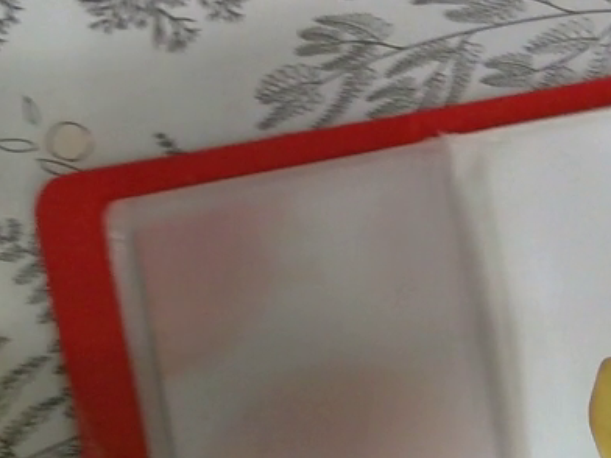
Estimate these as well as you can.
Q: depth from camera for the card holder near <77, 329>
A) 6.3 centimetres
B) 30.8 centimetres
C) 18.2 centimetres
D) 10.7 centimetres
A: D) 10.7 centimetres
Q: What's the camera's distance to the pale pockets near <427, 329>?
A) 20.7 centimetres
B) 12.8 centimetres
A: B) 12.8 centimetres
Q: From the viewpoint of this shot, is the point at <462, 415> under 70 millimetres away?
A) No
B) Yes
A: A) No
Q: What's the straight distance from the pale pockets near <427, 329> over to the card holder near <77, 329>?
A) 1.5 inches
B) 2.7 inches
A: B) 2.7 inches
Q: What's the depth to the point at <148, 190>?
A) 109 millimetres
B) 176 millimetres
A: A) 109 millimetres
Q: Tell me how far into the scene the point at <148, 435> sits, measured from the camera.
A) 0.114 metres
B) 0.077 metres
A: A) 0.114 metres
